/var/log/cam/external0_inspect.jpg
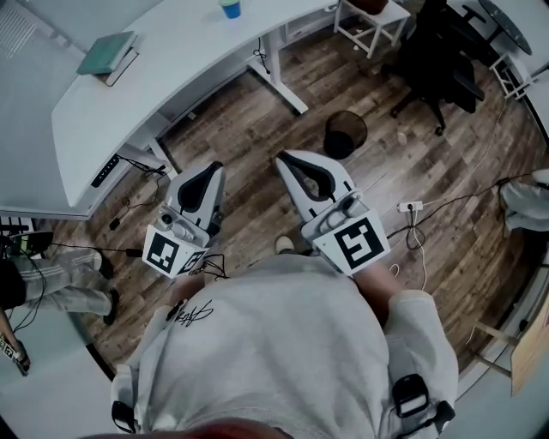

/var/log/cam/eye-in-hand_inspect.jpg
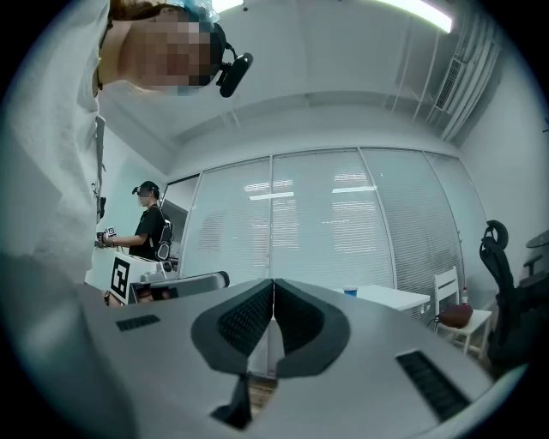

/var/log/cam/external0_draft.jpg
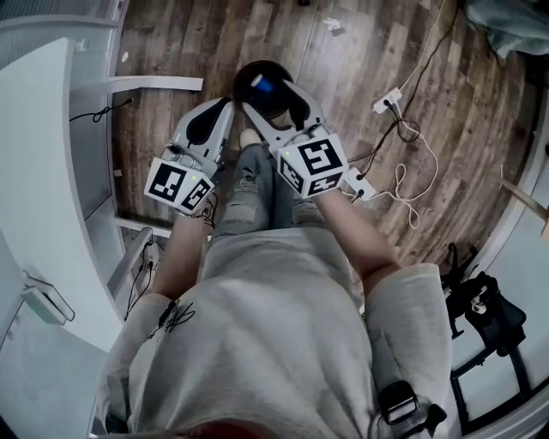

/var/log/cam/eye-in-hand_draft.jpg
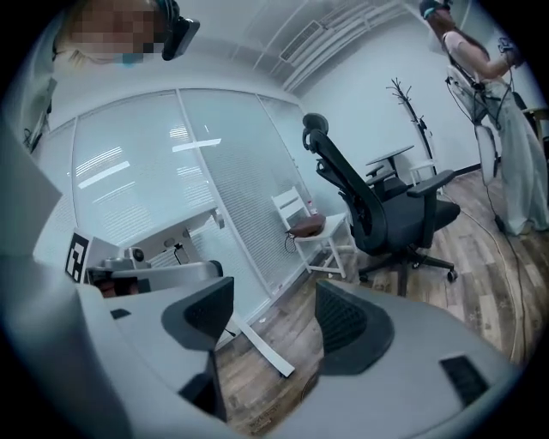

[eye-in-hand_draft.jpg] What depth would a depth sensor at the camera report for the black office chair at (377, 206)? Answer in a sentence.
The black office chair at (377, 206) sits about 455 mm away.

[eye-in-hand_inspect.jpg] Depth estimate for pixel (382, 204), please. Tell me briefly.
Close to 1048 mm.

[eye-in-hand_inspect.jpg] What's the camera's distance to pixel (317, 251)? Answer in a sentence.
It's about 1071 mm away.

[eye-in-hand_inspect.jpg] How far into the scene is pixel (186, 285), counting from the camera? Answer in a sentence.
Pixel (186, 285) sits about 131 mm away.

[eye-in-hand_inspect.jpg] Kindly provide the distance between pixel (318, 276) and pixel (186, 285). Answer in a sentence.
The distance is about 1083 mm.

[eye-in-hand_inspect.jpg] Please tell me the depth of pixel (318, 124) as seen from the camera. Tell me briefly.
1677 mm, roughly.

